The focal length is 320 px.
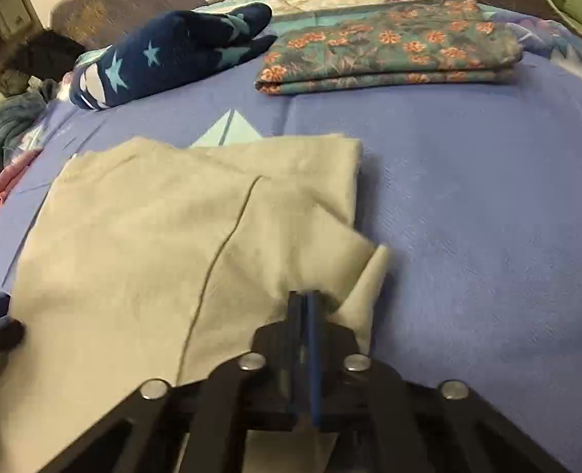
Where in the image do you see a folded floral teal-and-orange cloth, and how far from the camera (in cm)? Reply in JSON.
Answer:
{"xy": [385, 50], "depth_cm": 20.2}

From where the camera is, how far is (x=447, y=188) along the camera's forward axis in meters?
0.14

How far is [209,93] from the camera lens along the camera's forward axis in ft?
0.87

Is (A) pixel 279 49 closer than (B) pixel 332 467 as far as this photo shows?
No

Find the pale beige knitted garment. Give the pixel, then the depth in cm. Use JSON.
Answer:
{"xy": [160, 243], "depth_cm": 14.6}

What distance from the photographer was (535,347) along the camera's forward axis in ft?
0.29

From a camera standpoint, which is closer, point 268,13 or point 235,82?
point 235,82

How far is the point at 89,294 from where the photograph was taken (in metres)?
0.14

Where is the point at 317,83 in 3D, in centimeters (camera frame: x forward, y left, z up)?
(20.9, -1.8, 11.1)

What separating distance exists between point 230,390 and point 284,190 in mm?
95

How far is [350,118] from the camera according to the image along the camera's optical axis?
189 mm

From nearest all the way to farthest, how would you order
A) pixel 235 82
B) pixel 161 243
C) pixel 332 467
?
pixel 332 467 → pixel 161 243 → pixel 235 82

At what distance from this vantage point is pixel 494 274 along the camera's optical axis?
0.11 m

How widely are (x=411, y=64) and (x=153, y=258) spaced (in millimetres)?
209

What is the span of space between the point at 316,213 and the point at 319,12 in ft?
2.04

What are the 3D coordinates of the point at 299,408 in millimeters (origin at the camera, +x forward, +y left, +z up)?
(68, -2, -41)

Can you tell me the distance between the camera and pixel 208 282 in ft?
0.40

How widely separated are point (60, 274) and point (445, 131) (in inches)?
9.98

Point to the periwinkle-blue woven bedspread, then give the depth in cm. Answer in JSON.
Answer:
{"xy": [508, 229], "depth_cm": 12.0}

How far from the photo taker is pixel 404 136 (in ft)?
0.56
